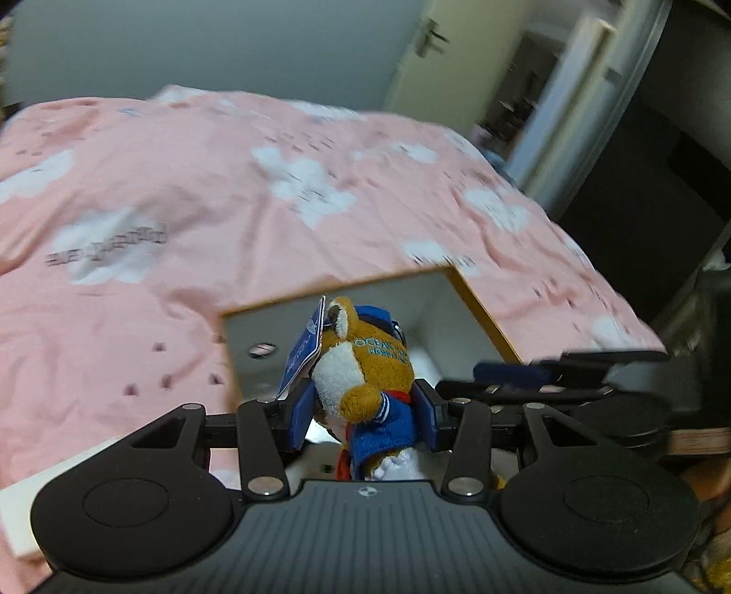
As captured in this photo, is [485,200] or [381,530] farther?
[485,200]

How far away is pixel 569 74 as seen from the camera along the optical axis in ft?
6.358

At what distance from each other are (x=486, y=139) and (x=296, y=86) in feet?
8.926

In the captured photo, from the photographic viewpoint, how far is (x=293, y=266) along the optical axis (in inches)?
15.03

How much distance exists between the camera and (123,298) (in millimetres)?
310

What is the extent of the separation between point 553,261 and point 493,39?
6.060 feet

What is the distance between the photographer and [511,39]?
1576 millimetres

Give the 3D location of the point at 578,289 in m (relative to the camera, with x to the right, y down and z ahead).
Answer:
(0.328, -0.026, 0.472)

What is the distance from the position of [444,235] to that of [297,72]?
138.3cm

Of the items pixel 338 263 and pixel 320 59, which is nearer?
pixel 338 263

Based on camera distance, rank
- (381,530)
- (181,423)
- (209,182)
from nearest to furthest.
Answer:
(381,530), (181,423), (209,182)

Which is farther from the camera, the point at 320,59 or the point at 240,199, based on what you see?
the point at 320,59

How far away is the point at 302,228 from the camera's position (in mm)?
426

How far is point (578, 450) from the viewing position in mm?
64

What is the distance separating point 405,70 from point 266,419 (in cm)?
200.6

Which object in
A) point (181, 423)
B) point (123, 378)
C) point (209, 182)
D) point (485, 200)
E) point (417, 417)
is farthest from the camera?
point (485, 200)

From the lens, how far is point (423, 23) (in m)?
1.355

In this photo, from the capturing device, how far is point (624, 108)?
119.2 centimetres

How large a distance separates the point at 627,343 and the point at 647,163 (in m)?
1.523

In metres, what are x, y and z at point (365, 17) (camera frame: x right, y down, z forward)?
(-0.032, -1.443, 1.259)

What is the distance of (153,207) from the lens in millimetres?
342

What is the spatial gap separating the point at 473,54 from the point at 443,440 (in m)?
2.263

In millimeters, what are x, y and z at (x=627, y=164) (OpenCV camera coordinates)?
(1329, -737, 1296)
